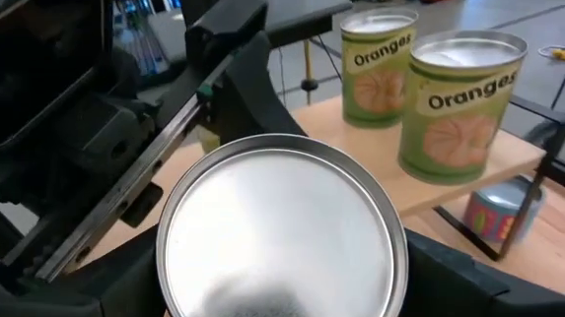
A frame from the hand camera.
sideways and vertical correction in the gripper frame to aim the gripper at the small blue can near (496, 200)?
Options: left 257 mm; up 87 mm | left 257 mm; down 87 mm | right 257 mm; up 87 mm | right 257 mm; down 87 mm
right 257 mm; down 87 mm
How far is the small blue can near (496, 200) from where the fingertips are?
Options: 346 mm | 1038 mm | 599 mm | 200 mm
346 mm
